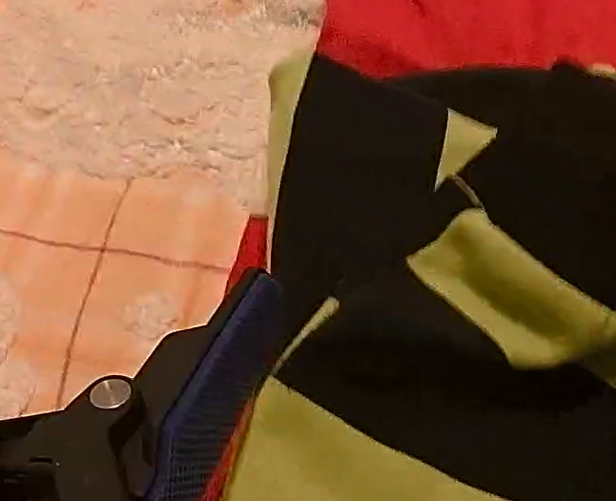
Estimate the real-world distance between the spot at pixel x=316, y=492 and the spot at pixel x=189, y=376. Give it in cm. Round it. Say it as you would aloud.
Seven centimetres.
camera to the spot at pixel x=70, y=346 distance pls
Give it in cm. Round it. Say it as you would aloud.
Eighteen centimetres.
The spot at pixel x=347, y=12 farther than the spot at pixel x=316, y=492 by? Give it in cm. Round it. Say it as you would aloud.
Nine centimetres.
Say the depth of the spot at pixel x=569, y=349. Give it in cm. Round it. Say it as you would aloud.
Fourteen centimetres.
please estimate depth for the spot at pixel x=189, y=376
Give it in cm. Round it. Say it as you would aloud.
Nine centimetres.
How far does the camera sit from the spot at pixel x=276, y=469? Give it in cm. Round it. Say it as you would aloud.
Fifteen centimetres.
